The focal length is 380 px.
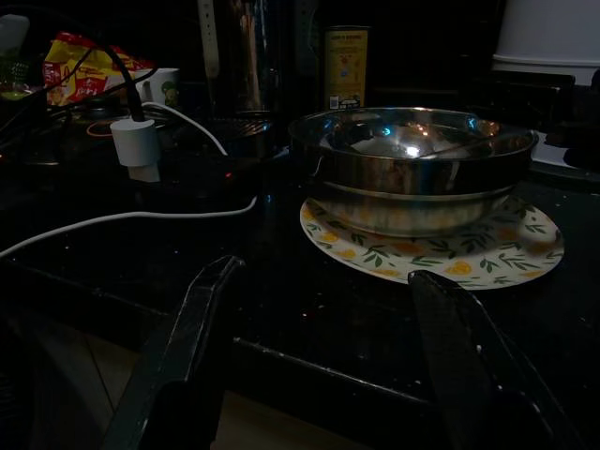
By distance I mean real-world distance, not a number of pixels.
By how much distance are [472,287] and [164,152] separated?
31.0 cm

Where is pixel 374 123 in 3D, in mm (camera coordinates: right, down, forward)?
(63, -90, 347)

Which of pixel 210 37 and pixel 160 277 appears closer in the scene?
pixel 160 277

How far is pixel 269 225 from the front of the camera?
0.312m

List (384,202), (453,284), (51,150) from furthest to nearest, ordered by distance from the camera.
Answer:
(51,150)
(384,202)
(453,284)

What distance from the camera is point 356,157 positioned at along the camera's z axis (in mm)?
229

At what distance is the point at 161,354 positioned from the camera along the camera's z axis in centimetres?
7.0

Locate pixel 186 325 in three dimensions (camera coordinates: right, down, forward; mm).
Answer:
(-23, 21, 76)

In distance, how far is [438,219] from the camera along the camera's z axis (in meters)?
0.242

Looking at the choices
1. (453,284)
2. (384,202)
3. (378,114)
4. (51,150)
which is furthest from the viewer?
(51,150)

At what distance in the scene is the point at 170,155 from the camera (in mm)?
379

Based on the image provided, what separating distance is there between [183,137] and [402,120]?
24.2 cm

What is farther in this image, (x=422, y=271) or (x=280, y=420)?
(x=280, y=420)

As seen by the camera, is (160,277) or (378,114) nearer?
(160,277)

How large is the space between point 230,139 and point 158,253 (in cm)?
19.7

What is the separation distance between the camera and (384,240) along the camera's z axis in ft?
0.904

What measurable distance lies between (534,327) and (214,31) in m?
0.466

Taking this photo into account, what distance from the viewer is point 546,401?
64mm

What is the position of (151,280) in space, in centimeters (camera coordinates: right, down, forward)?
(-9.8, 3.7, 24.5)

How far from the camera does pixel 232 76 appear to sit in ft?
1.596

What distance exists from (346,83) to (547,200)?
33.2 cm

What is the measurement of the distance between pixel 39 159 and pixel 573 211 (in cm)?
54.2

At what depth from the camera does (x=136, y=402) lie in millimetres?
62
